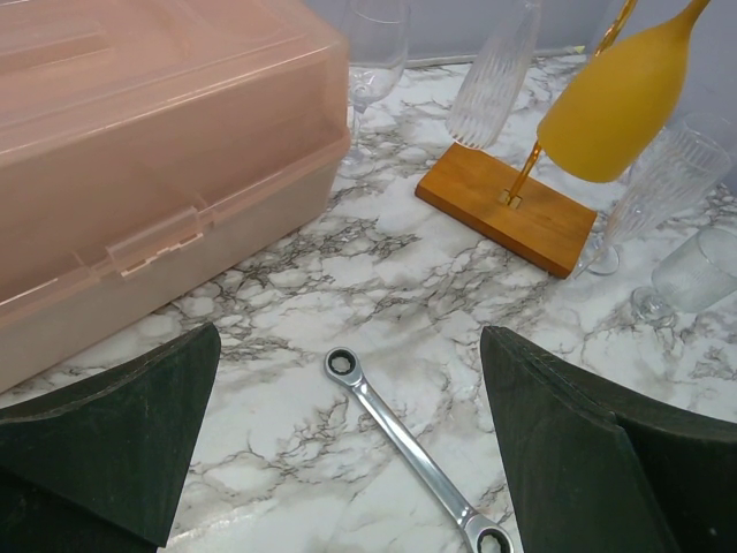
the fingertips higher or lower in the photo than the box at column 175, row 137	Lower
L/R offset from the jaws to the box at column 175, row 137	Left 127 mm
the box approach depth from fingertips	190 mm
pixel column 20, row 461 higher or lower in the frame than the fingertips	Lower
